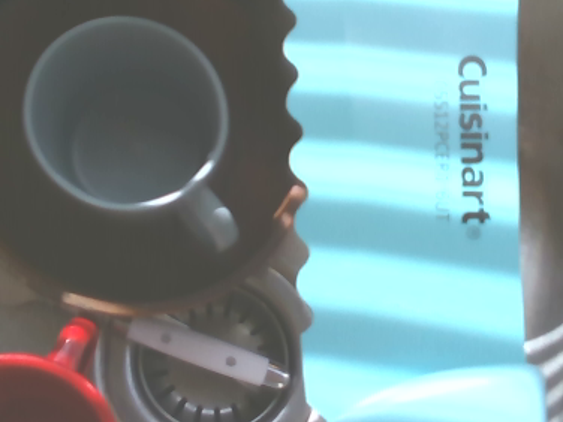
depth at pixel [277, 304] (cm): 45.8
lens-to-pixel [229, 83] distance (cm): 45.1
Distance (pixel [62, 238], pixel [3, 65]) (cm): 9.1
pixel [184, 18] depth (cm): 45.3
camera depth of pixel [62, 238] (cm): 42.9
